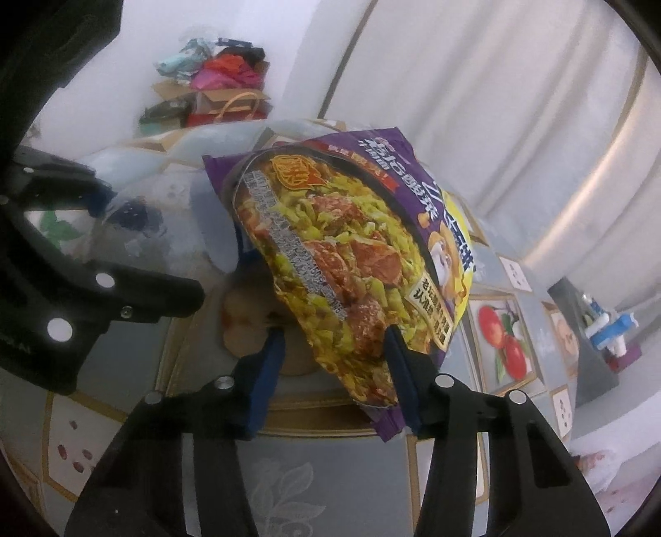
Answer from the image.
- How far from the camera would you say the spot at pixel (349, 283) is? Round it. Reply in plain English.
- It's roughly 0.10 m from the lens.
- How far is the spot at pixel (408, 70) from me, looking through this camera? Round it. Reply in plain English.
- It's roughly 0.75 m from the lens.
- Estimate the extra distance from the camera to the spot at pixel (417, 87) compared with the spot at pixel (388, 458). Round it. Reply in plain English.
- My estimate is 0.67 m.
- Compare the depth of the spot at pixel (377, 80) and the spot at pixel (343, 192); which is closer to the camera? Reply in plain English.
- I'd say the spot at pixel (343, 192).
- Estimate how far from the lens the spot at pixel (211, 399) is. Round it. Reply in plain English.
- About 0.06 m.
